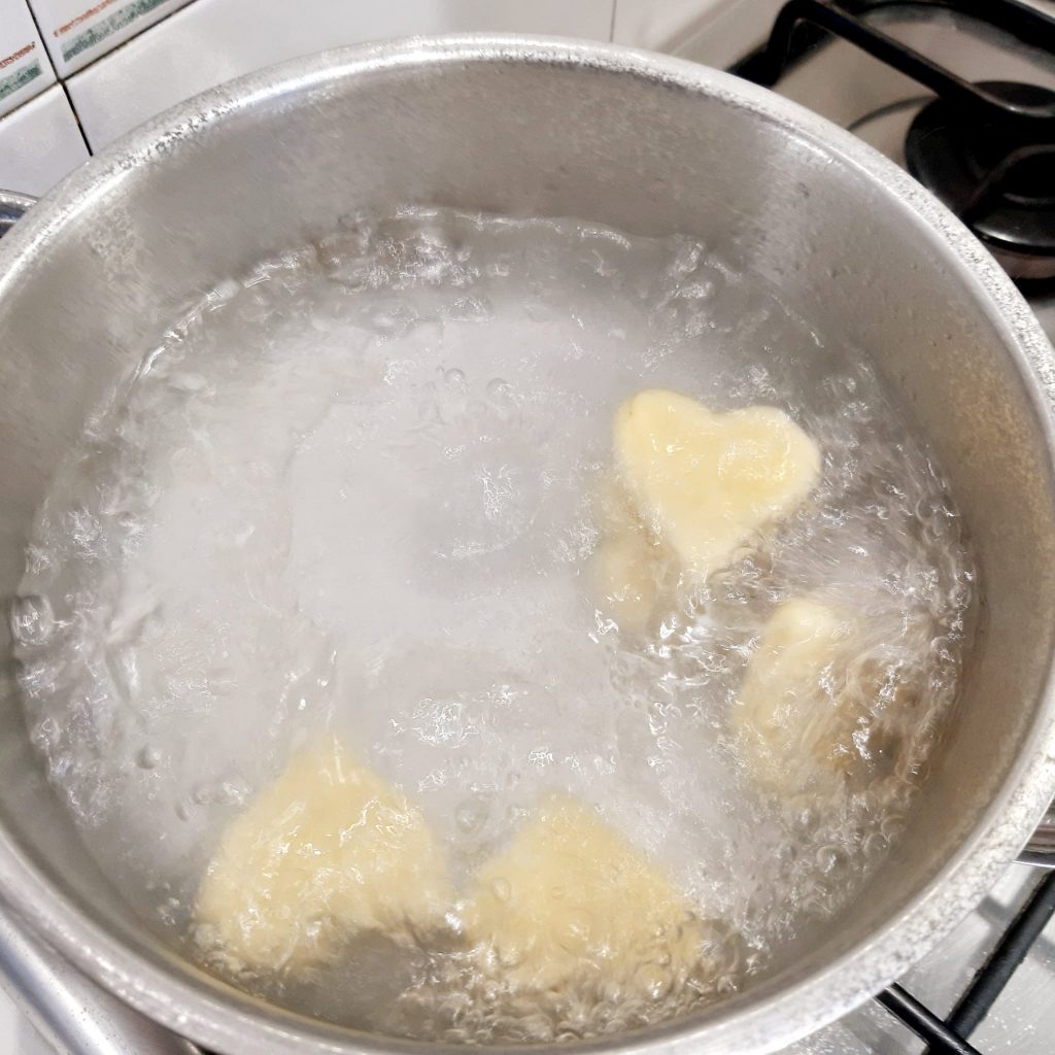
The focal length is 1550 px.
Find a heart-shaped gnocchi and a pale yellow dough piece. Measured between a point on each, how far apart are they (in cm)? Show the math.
Heart-shaped gnocchi: at (709, 473), depth ≈ 36.4 cm
Pale yellow dough piece: at (319, 868), depth ≈ 32.0 cm
Difference across the image ≈ 11.9 cm
Depth difference = 36.4 − 32.0 = 4.4 cm
Total distance = √(difference across the image² + depth difference²) = √(11.9² + 4.4²) = 12.7 cm
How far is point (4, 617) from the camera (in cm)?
34.2
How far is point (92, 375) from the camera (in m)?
0.365
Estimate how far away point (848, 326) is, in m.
0.381
